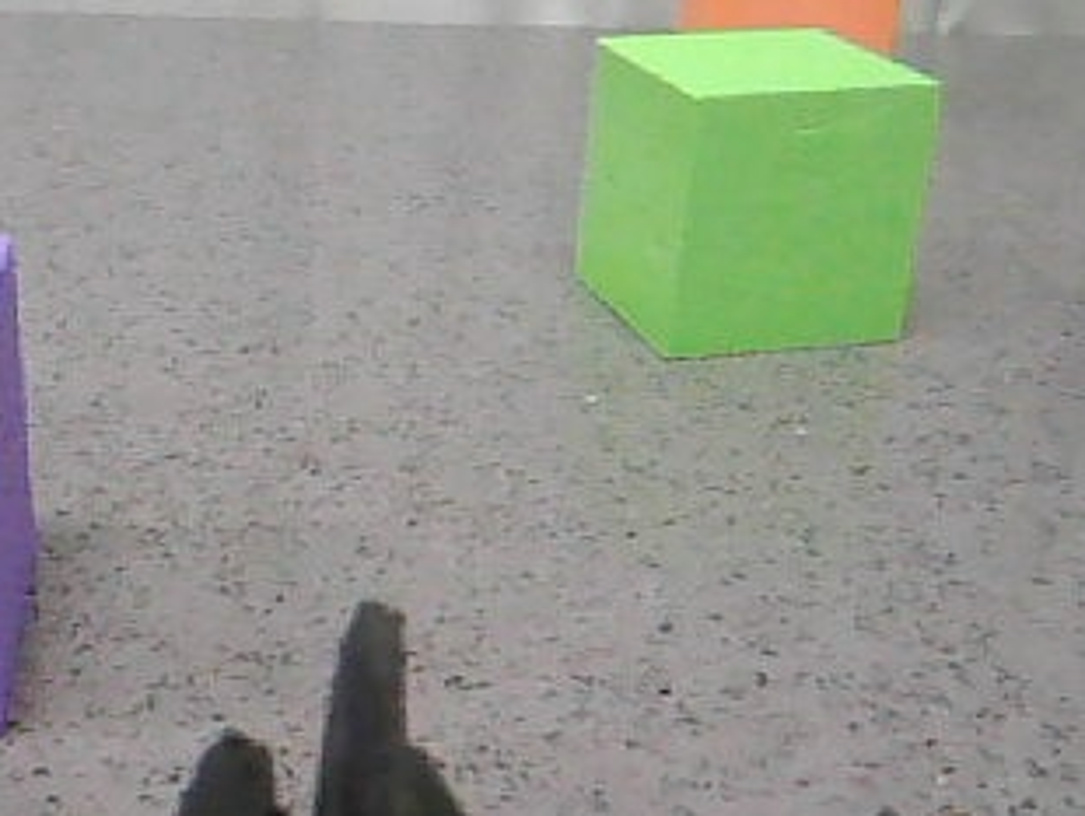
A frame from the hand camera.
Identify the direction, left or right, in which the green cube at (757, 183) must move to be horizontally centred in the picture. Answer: Left
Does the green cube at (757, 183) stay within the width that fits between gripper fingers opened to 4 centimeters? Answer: No
